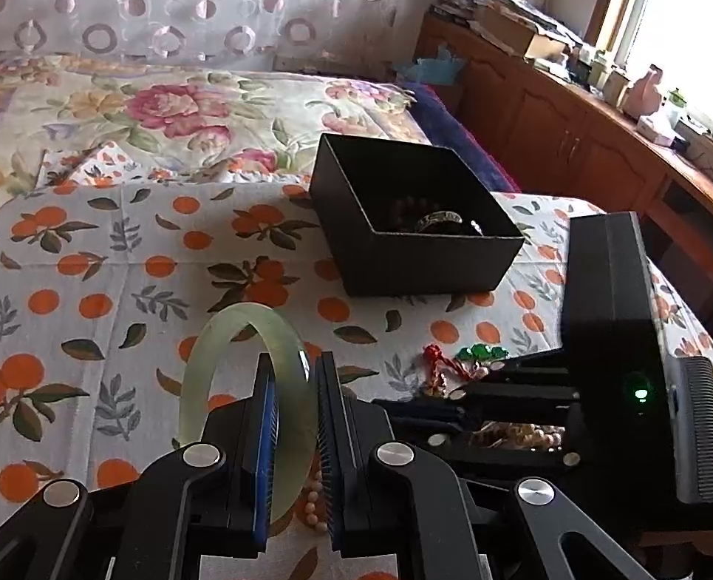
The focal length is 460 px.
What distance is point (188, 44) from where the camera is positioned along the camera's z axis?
5.689ft

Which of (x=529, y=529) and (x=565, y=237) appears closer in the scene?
(x=529, y=529)

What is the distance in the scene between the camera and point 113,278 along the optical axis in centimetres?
25.9

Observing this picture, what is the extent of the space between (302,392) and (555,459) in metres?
0.113

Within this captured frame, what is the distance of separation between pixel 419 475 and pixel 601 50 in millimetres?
2210

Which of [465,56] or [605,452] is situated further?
[465,56]

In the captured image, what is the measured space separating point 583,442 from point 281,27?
216.7 centimetres

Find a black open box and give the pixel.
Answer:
(415, 224)

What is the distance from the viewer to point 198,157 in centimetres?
87.6

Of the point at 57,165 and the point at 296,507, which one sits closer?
the point at 296,507

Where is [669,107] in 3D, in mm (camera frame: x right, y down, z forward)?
(1244, -655, 1348)

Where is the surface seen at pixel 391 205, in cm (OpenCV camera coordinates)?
(3.2, -7.3, 39.2)

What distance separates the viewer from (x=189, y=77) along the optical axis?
3.778 feet

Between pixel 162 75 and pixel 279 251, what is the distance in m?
1.111

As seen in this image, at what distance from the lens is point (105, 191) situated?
31.3cm

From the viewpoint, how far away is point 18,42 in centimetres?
134.7

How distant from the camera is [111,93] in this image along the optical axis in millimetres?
979

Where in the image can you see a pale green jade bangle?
(224,335)

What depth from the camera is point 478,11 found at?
5.885ft
